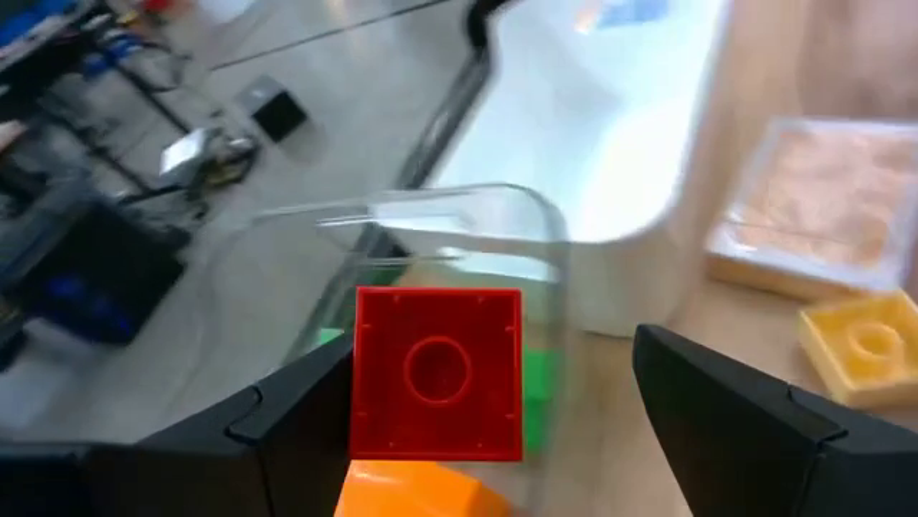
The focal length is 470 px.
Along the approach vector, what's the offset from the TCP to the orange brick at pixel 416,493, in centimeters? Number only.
3.8
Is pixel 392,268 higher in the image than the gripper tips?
yes
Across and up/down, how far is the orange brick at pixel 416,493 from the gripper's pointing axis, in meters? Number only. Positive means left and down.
(0.028, 0.086)
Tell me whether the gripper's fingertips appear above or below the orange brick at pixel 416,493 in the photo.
above
